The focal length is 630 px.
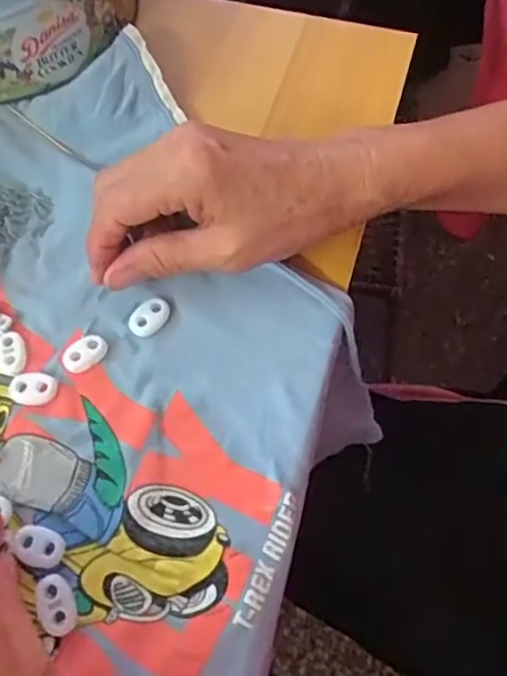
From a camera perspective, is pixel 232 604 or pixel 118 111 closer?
pixel 232 604

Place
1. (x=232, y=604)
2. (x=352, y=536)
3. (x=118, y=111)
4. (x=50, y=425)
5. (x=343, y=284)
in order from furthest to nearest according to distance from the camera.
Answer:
(x=352, y=536), (x=118, y=111), (x=343, y=284), (x=50, y=425), (x=232, y=604)

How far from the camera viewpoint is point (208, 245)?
29.2 centimetres

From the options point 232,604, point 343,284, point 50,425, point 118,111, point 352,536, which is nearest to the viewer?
point 232,604

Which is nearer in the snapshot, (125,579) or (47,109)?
(125,579)

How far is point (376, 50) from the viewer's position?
0.42 meters

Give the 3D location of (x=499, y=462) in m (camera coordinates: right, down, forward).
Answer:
(0.167, 0.083, 0.463)

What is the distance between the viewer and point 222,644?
265mm

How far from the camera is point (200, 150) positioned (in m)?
0.27

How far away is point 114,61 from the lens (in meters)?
0.37

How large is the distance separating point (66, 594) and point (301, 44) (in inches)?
14.42

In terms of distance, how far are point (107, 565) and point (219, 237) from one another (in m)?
0.15

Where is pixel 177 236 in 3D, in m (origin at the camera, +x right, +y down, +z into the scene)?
(-0.036, -0.049, 0.296)

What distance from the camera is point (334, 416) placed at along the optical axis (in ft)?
1.30

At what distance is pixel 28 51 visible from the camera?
351 millimetres

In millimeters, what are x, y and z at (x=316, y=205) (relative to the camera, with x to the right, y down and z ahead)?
(29, -61, 285)

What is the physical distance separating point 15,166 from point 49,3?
96 millimetres

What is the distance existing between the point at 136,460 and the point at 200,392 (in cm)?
4.3

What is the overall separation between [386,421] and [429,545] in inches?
3.41

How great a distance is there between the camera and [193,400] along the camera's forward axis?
305mm

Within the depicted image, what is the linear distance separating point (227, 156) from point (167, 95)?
0.13m

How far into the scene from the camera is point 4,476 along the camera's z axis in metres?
0.29

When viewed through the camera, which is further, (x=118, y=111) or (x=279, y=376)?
(x=118, y=111)
